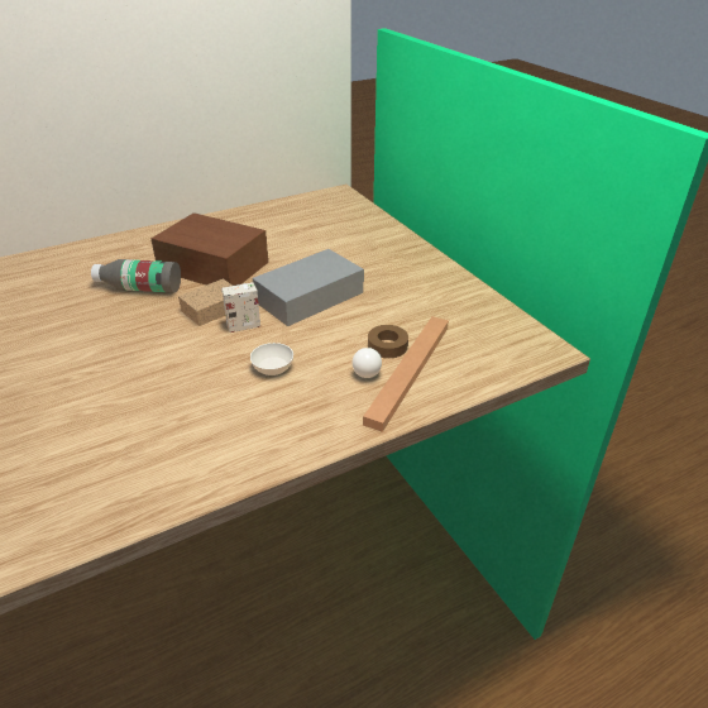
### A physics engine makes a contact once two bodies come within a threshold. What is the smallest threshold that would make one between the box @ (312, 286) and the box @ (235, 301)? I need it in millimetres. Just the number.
24

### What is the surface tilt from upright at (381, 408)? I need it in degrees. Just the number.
89

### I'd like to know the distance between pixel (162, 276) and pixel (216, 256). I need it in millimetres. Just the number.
97

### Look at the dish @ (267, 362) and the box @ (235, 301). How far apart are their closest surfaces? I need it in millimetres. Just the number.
75

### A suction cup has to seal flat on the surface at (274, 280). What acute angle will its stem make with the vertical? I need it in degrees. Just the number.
0

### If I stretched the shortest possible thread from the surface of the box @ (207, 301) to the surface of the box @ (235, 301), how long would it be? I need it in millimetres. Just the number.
23

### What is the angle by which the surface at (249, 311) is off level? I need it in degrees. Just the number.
90

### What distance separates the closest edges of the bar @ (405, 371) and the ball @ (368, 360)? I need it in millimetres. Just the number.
19

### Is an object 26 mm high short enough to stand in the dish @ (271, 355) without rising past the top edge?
no

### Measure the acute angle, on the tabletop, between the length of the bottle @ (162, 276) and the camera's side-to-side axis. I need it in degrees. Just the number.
6

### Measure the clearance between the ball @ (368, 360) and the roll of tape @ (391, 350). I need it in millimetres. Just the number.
24

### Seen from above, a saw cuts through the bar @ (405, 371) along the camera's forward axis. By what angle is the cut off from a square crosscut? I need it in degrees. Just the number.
64

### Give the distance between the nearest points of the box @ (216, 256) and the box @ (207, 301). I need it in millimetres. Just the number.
7

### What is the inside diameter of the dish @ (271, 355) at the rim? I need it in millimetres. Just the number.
60

